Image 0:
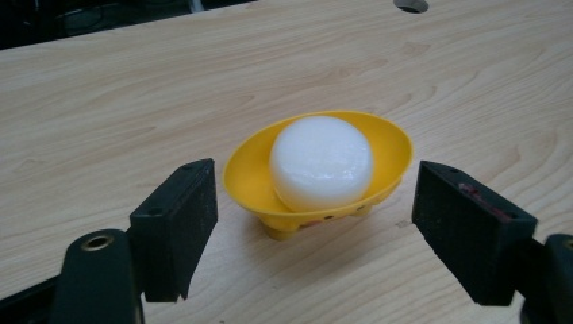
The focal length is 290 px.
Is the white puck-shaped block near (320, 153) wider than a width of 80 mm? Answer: Nope
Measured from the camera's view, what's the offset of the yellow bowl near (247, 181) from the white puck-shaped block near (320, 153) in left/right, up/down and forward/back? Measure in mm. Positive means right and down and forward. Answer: (-47, 18, 17)
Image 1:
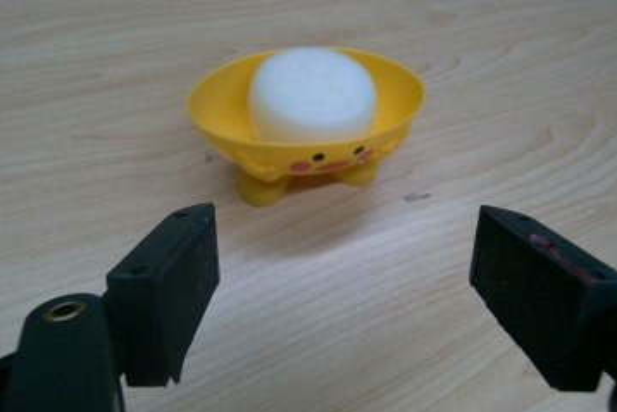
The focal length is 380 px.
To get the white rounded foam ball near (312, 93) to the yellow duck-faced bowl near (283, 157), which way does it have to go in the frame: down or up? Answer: down
